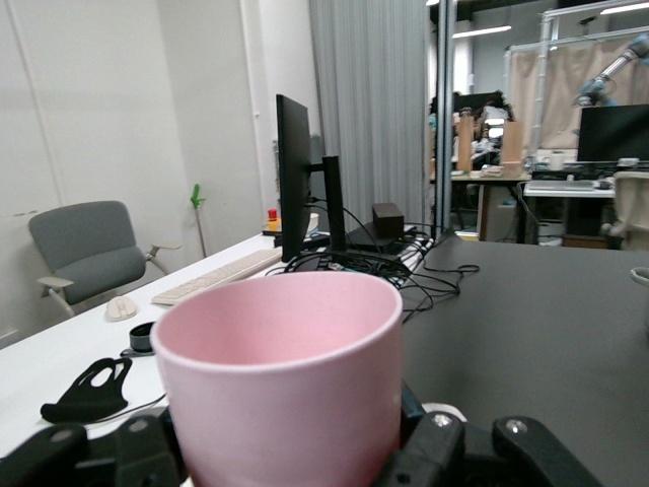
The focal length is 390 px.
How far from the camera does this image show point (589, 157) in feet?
7.843

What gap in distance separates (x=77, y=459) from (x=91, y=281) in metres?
2.012

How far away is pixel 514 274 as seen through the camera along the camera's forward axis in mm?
1022

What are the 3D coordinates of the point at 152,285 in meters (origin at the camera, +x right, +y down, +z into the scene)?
(-0.507, 0.110, 1.134)

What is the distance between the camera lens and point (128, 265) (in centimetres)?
197.4

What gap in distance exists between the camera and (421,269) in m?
1.091

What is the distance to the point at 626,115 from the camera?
7.436 ft

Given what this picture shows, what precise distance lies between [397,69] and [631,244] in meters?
1.563

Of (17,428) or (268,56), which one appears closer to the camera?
(17,428)

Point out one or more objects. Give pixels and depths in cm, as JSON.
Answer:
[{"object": "pink cup", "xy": [278, 374], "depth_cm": 8.6}]

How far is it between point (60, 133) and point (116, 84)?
43.6cm

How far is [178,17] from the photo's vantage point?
7.502 ft

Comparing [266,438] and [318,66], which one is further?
[318,66]

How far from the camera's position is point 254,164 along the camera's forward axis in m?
2.346

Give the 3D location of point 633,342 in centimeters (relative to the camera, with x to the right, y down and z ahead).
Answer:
(53.8, 16.7, 68.6)

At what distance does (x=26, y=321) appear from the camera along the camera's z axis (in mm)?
1818

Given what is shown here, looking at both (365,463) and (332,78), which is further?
(332,78)

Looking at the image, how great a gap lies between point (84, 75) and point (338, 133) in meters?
1.475
